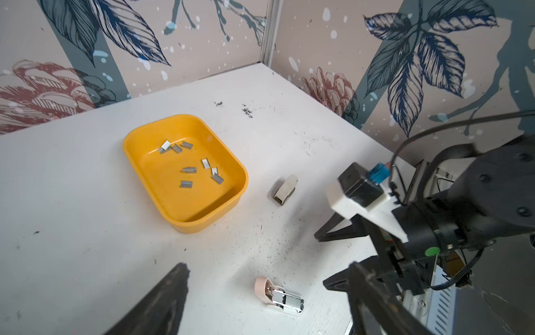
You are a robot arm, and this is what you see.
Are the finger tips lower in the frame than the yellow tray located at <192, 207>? Yes.
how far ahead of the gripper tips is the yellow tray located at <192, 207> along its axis Approximately 23.7 centimeters.
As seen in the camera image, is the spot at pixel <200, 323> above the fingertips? No.
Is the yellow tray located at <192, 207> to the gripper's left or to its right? Left.
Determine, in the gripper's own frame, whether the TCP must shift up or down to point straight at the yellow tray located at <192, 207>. Down.
